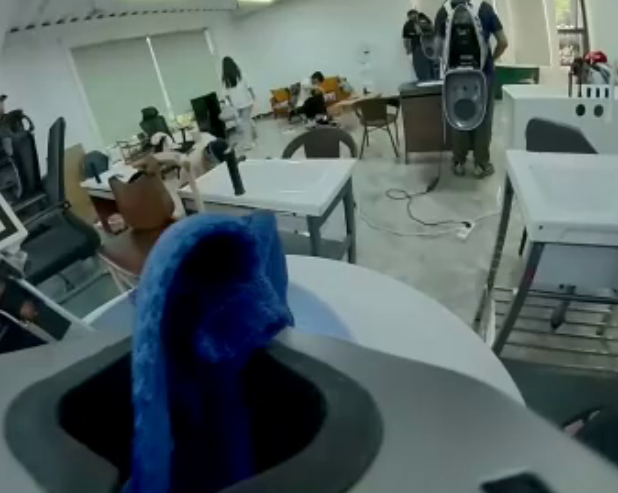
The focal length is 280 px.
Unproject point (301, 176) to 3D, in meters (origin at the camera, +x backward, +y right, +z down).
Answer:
(-1.071, -0.021, -0.265)

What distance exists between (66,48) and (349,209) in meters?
4.398

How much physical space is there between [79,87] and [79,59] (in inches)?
18.35

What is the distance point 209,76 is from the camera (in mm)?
4509

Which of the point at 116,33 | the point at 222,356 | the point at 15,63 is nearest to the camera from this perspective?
the point at 222,356

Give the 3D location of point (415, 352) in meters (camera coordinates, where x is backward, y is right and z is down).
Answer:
(-0.263, 0.098, 0.095)

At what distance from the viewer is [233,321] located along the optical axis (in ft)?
0.292

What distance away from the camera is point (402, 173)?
269.8 cm

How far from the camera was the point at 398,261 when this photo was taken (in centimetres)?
176.0

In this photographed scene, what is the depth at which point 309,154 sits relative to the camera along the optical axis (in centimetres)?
211.2

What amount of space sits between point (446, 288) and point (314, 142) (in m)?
1.306

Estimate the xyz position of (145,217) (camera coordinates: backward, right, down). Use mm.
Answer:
(-954, -630, -97)

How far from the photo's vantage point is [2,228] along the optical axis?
0.437 ft

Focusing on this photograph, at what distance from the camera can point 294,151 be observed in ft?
6.806

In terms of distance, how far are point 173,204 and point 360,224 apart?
4.807 feet

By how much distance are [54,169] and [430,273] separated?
1.957 meters

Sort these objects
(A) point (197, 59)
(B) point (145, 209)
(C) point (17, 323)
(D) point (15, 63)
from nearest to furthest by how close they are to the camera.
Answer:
(C) point (17, 323) → (B) point (145, 209) → (D) point (15, 63) → (A) point (197, 59)

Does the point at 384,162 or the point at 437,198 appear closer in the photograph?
the point at 437,198

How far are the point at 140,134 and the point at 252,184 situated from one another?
13.405 feet

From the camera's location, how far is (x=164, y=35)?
342.3 cm

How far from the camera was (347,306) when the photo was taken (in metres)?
0.318

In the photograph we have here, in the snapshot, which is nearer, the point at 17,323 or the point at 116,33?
the point at 17,323
